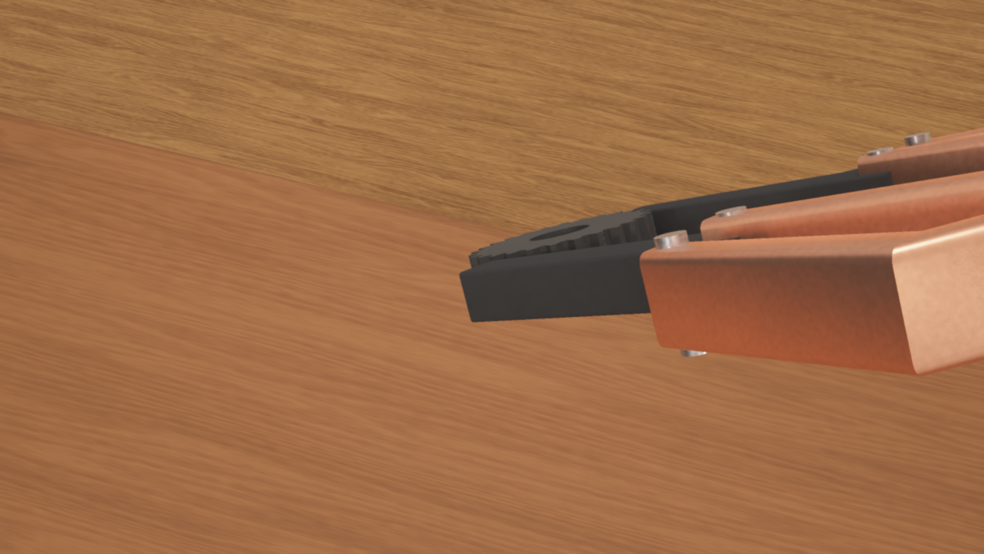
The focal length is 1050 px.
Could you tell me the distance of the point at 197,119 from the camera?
1649 mm

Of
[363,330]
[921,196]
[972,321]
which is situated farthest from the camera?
[363,330]

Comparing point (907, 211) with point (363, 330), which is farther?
point (363, 330)

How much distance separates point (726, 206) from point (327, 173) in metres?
1.433

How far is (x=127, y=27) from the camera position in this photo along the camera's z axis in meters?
1.736

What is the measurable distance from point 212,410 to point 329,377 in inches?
2.04

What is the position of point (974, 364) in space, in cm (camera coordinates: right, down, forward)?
(20.9, 3.8, 45.7)

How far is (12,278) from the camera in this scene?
48.7 centimetres

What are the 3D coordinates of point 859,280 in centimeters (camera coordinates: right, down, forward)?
(3.7, 0.0, 10.7)

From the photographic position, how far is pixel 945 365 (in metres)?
0.104

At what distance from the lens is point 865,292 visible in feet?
0.351

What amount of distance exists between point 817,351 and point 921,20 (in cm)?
177.2

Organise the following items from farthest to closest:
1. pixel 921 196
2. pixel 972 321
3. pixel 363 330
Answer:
pixel 363 330
pixel 921 196
pixel 972 321

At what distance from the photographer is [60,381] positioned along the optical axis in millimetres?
463

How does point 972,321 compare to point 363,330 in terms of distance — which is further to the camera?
point 363,330

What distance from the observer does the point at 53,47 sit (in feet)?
5.644

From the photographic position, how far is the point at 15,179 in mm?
511

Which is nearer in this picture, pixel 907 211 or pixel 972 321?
pixel 972 321

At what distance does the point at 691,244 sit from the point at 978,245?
0.042 meters

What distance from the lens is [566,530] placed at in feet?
1.406

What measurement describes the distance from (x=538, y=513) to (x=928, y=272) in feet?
1.128

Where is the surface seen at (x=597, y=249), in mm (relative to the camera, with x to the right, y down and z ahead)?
(18, -5, 175)
